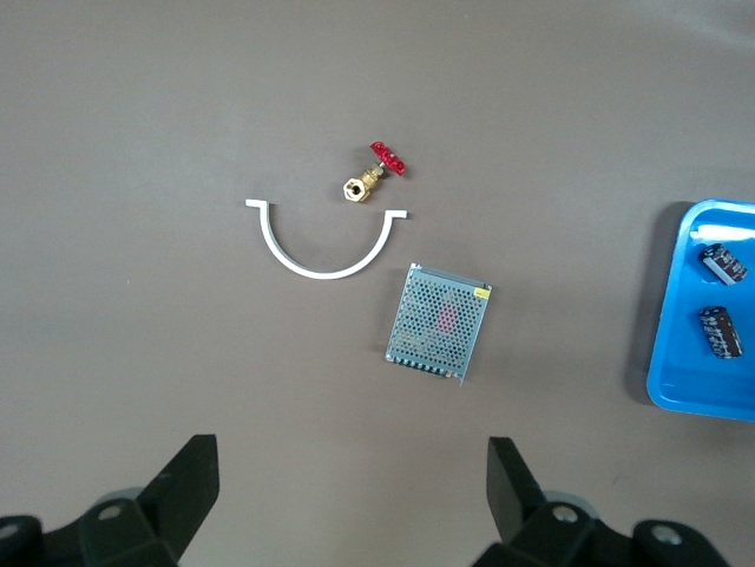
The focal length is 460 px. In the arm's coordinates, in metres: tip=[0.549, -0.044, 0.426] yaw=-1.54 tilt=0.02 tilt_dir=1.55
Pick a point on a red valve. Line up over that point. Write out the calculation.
Red valve: pixel (381, 150)
Where the gripper would land: (381, 307)
Error right in the image ~ 0.005 m
Error up in the image ~ 0.189 m
Image right, in the arm's axes = (cos(yaw), sin(yaw)) = (cos(-1.54), sin(-1.54)) = (0.031, -1.000)
Image up, in the arm's axes = (-sin(yaw), cos(yaw)) = (1.000, 0.031)
Move = error right * image right + error up * image up = 0.005 * (0.031, -1.000) + 0.189 * (1.000, 0.031) = (0.189, 0.001) m
New position = tip + move = (0.549, -0.044) + (0.189, 0.001) = (0.738, -0.043) m
Distance to move = sqrt(0.189**2 + 0.001**2) = 0.189 m
Lined up to begin with (within 0.02 m)? 0.189 >= 0.02, so no
